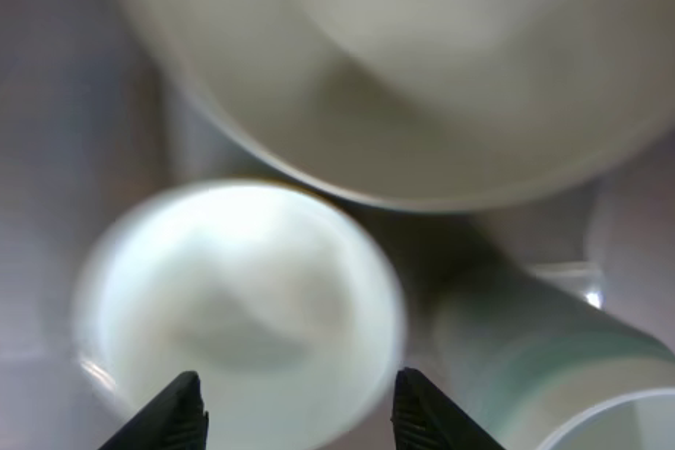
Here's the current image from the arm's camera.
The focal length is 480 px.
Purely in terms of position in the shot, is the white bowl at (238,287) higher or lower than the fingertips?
higher
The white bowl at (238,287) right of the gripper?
no
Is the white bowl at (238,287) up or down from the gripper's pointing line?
down
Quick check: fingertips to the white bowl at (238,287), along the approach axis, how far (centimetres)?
12.5 cm
